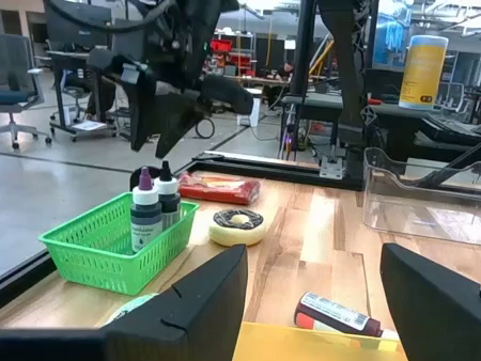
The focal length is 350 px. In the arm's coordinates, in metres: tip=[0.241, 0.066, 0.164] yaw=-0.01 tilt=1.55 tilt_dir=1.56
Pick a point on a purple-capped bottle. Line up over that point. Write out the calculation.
Purple-capped bottle: at (145, 209)
Going straight down, the gripper lands: below the picture
Gap right in the picture ≈ -0.161 m
Gap up in the picture ≈ 0.257 m
Picture right, in the arm's axes = (cos(yaw), sin(yaw)) = (cos(-0.01), sin(-0.01)) = (1.000, -0.010)
Picture up, in the arm's axes = (-sin(yaw), cos(yaw)) = (0.010, 1.000)
Move = gap right * picture right + gap up * picture up = -0.161 * (1.000, -0.010) + 0.257 * (0.010, 1.000) = (-0.158, 0.259) m
Goal = tip + move = (0.241, 0.066) + (-0.158, 0.259) = (0.083, 0.325) m
Distance to move = sqrt((-0.158)^2 + 0.259^2) = 0.303 m
Already lined up (within 0.02 m)? 0.303 >= 0.02, so no
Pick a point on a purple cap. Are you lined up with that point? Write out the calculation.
Purple cap: at (145, 177)
Going straight down, the gripper lands: below the picture
Gap right in the picture ≈ -0.163 m
Gap up in the picture ≈ 0.271 m
Picture right, in the arm's axes = (cos(yaw), sin(yaw)) = (cos(-0.01), sin(-0.01)) = (1.000, -0.010)
Picture up, in the arm's axes = (-sin(yaw), cos(yaw)) = (0.010, 1.000)
Move = gap right * picture right + gap up * picture up = -0.163 * (1.000, -0.010) + 0.271 * (0.010, 1.000) = (-0.160, 0.273) m
Goal = tip + move = (0.241, 0.066) + (-0.160, 0.273) = (0.081, 0.339) m
Distance to move = sqrt((-0.160)^2 + 0.273^2) = 0.316 m
Lined up (within 0.02 m)? 0.316 >= 0.02, so no
